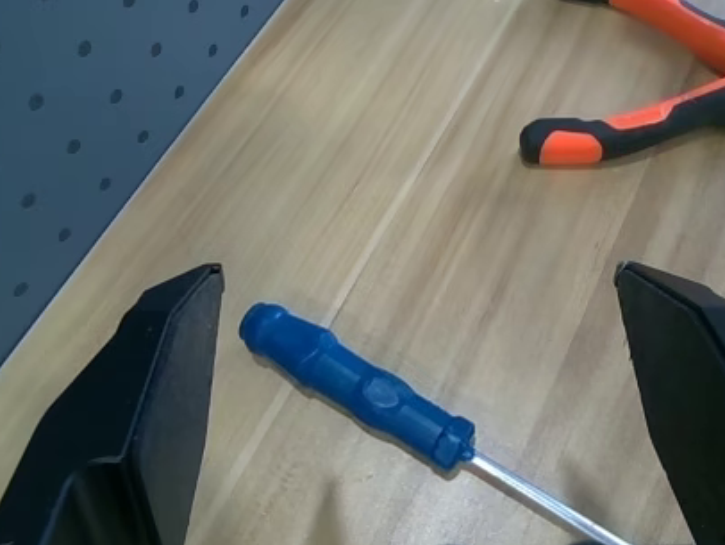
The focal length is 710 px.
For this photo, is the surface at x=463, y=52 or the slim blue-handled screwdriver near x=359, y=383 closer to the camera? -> The slim blue-handled screwdriver near x=359, y=383 sits closer.
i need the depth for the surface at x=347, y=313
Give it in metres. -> Roughly 0.257 m from the viewpoint.
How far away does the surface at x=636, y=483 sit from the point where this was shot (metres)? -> Its depth is about 0.218 m.
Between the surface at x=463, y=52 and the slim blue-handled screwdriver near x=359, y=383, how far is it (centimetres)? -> Somewhere around 15.5 cm.
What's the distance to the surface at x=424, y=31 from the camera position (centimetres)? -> That's 30.7 cm.
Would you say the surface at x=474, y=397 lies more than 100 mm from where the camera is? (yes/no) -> yes
